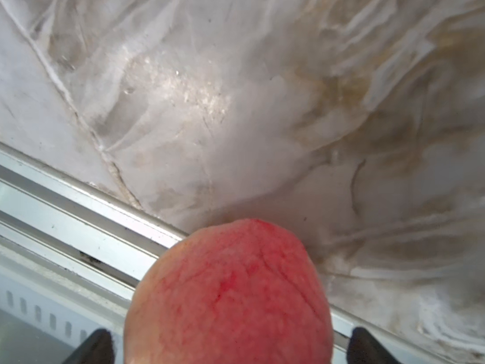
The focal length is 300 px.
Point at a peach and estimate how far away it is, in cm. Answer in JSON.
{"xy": [229, 335], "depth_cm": 7.7}
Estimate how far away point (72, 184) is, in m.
0.139
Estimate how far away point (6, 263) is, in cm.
18.0
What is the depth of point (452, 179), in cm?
9.4
